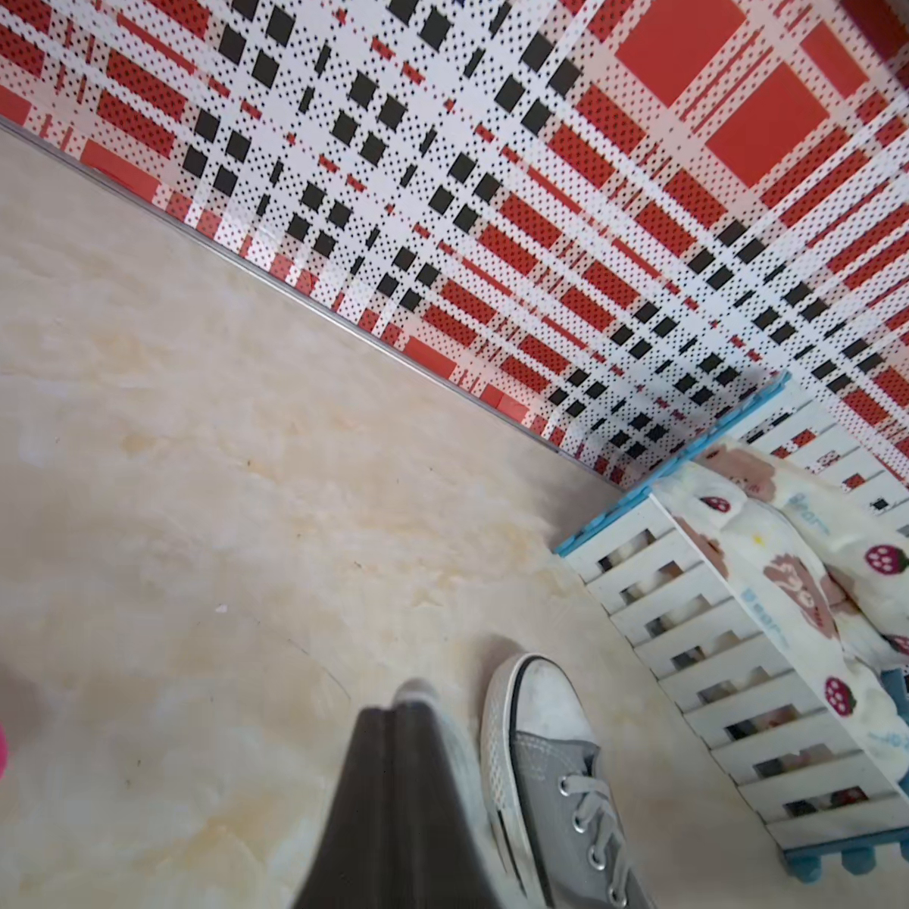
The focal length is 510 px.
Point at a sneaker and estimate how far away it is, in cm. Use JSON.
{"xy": [556, 819], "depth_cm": 28.1}
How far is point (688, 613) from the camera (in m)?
0.437
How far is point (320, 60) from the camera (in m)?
0.438
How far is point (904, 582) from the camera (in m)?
0.499
